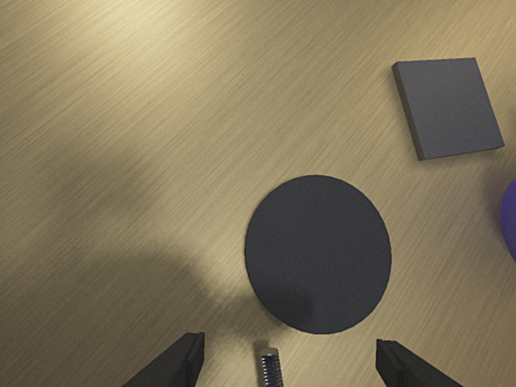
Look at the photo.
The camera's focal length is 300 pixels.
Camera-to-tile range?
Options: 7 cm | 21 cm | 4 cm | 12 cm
21 cm

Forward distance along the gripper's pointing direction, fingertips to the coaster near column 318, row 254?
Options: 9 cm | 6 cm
6 cm

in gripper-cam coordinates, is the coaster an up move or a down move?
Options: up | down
up

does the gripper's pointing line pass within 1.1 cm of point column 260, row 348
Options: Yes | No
No

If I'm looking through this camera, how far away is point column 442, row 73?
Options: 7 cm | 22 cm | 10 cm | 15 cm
22 cm

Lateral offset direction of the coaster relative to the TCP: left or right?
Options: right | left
right

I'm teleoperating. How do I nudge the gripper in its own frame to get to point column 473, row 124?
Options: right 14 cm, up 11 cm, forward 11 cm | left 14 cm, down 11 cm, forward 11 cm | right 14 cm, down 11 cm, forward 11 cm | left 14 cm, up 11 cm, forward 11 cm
right 14 cm, up 11 cm, forward 11 cm

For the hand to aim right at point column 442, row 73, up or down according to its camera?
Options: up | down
up

